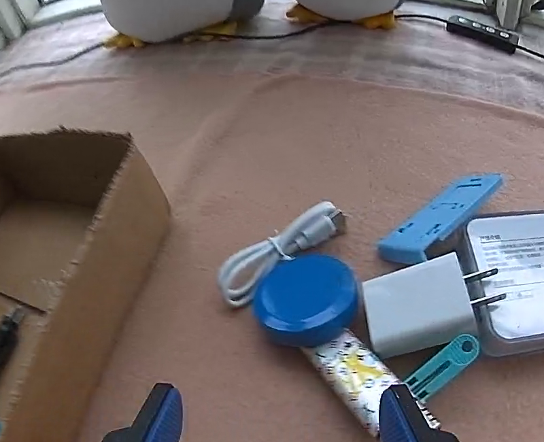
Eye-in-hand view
### closest to cam between the spot at (9, 66) and the spot at (100, 270)?
Closer: the spot at (100, 270)

### Depth of the spot at (284, 170) from the viewer? (in centimetres) Roughly is fine.
It's roughly 27 cm from the lens.

### How far away does the spot at (161, 277) sit from the point where this was shot? (in centimetres) Roughly is fine.
Approximately 23 cm.

### Depth to the spot at (275, 35), please. (in centimetres) Roughly is fine.
Roughly 37 cm.

